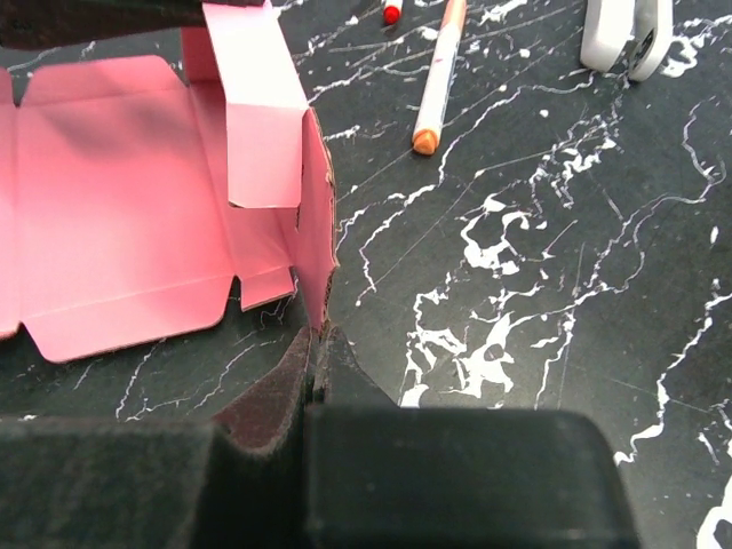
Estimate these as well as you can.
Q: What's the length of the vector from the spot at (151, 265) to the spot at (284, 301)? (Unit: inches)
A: 2.1
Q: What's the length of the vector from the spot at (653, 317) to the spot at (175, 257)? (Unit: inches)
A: 8.0
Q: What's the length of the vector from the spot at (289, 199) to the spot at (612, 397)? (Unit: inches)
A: 5.9
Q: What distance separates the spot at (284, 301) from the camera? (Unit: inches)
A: 7.9
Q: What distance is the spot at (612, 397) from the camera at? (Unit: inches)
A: 7.8
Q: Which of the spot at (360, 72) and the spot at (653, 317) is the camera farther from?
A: spot at (360, 72)
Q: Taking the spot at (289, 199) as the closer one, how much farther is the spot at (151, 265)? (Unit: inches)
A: 2.2
